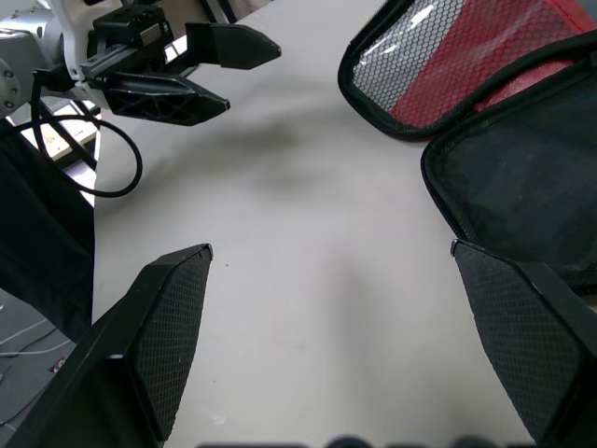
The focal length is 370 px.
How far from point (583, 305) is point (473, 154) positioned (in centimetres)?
14.1

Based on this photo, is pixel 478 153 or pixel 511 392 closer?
pixel 511 392

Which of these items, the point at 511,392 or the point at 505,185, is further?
the point at 505,185

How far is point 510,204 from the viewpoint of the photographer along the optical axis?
166mm

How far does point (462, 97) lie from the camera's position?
8.30 inches

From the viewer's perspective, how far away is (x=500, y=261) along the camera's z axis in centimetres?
8.1

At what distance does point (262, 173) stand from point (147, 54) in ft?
0.36

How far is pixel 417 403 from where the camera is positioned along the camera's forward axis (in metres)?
0.14

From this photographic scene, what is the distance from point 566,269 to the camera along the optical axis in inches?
5.47

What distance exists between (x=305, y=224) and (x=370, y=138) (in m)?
0.08

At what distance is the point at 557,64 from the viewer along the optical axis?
187mm

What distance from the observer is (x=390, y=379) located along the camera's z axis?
149 millimetres

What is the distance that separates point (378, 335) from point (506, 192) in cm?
8.9

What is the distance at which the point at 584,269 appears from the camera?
0.14m

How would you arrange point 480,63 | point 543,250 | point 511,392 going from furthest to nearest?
1. point 480,63
2. point 543,250
3. point 511,392

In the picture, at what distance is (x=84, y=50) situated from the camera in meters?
0.23

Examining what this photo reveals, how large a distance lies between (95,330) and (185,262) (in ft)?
0.08

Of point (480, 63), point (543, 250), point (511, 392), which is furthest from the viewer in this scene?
point (480, 63)

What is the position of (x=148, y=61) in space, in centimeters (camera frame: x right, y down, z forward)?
(-9.6, -10.7, 24.0)

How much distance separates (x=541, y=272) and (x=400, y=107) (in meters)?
0.18

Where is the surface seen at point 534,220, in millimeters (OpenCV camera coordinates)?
(104, -1, 157)

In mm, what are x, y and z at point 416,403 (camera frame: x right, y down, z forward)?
(46, 68, 138)
